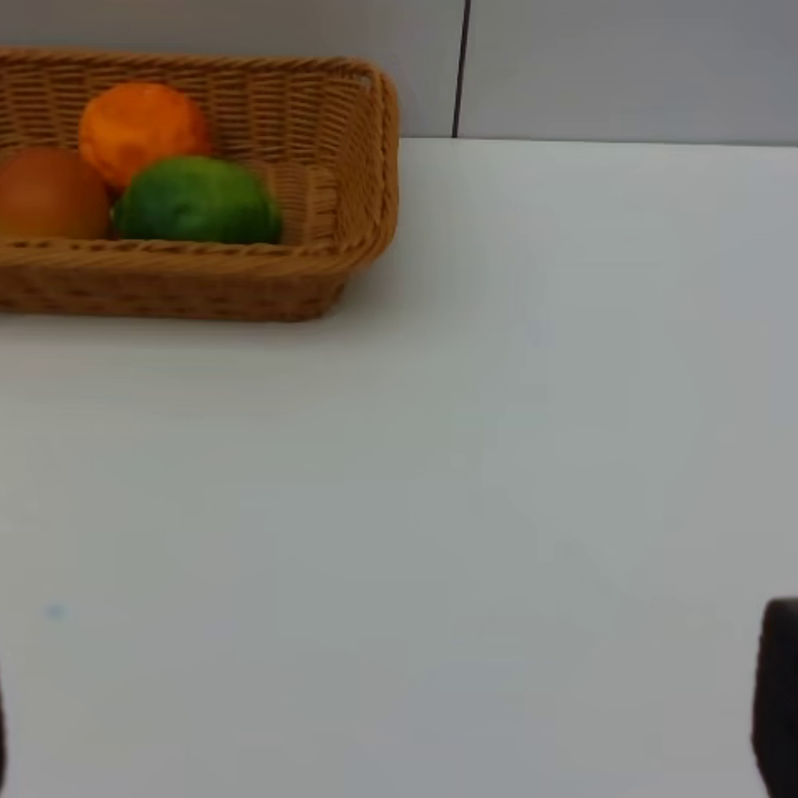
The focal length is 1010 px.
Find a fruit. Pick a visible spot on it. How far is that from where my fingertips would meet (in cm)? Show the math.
Where the fingertips would meet: at (368, 654), depth: about 12.0 cm
Fruit: at (183, 198), depth: about 51.6 cm
Forward = object depth - fingertip depth = 51.6 - 12.0 = 39.6 cm
Right of the fingertips: about -8.6 cm
Down from the fingertips: about -13.3 cm
Straight-line distance = sqrt(forward^2 + right^2 + down^2) = sqrt(39.6^2 + (-8.6)^2 + (-13.3)^2) = 42.6 cm
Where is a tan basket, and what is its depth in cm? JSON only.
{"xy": [313, 123], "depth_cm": 63.6}
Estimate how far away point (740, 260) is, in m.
0.595
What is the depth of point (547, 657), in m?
0.421
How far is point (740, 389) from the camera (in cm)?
52.5
